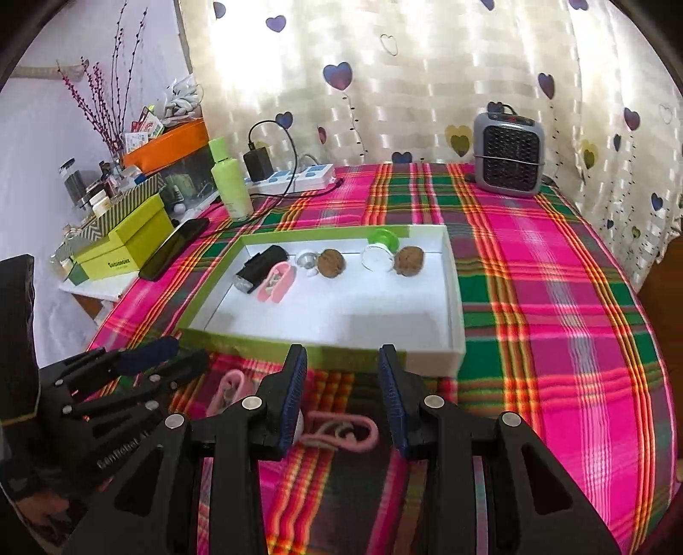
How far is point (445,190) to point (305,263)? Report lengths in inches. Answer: approx. 11 in
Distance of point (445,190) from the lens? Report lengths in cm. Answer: approx. 38 cm
